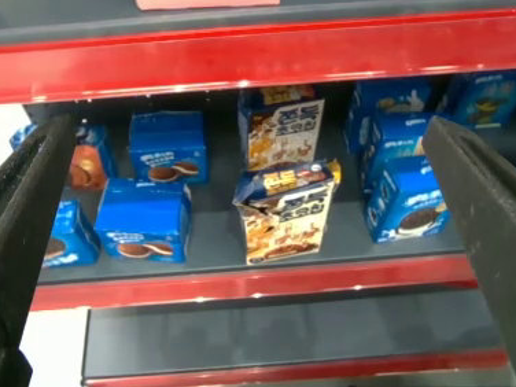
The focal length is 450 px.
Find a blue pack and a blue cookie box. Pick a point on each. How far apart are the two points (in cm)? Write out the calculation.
Blue pack: pixel (142, 224), depth ≈ 55.2 cm
Blue cookie box: pixel (408, 192), depth ≈ 52.6 cm
Difference in the image plane ≈ 32.0 cm
Depth difference = 55.2 - 52.6 = 2.6 cm
Distance = √(difference in the image plane² + depth difference²) = √(32.0² + 2.6²) = 32.1 cm
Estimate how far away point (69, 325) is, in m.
0.95
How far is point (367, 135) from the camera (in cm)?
63.9
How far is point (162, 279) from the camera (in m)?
0.60
